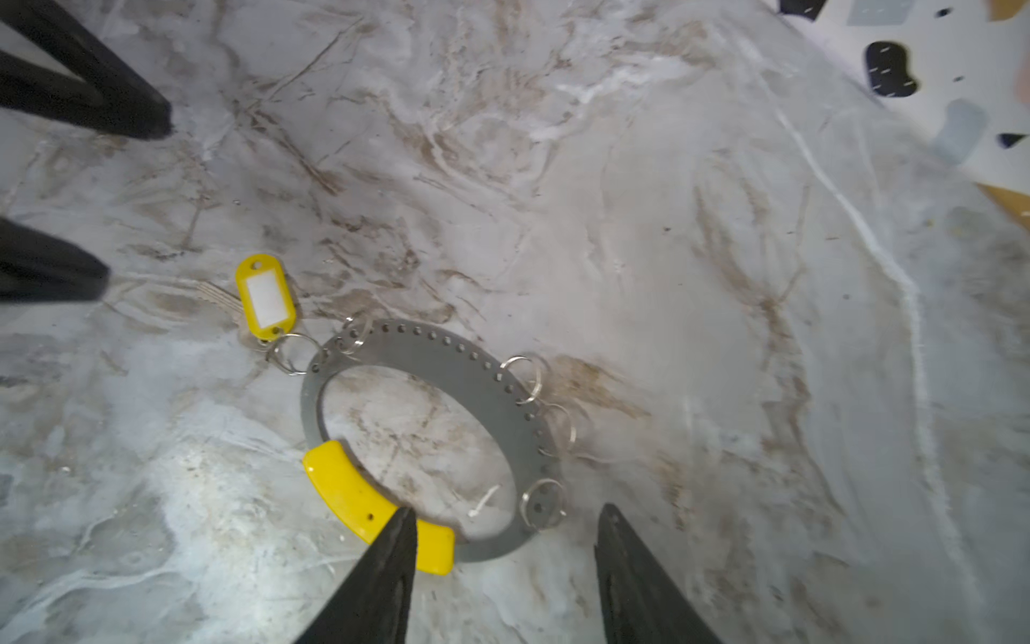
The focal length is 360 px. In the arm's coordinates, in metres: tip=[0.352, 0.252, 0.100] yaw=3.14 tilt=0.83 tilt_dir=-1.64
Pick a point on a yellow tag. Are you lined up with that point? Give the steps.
Yellow tag: at (266, 298)
Going straight down, the gripper lands at: (489, 497)
Offset right in the image ≈ -0.119 m
Offset up in the image ≈ 0.091 m
Image right, in the arm's axes = (cos(yaw), sin(yaw)) = (cos(3.14), sin(3.14)) = (-1.000, 0.002)
Image up, in the arm's axes = (-sin(yaw), cos(yaw)) = (-0.002, -1.000)
Move = offset right × image right + offset up × image up = -0.119 × (-1.000, 0.002) + 0.091 × (-0.002, -1.000) = (0.119, -0.091) m
Target = tip + move = (0.352, 0.252) + (0.119, -0.091) = (0.471, 0.161) m
Length of the move = √(0.119² + (-0.091)²) = 0.150 m
Lined up (within 0.02 m)? 0.150 ≥ 0.02, so no
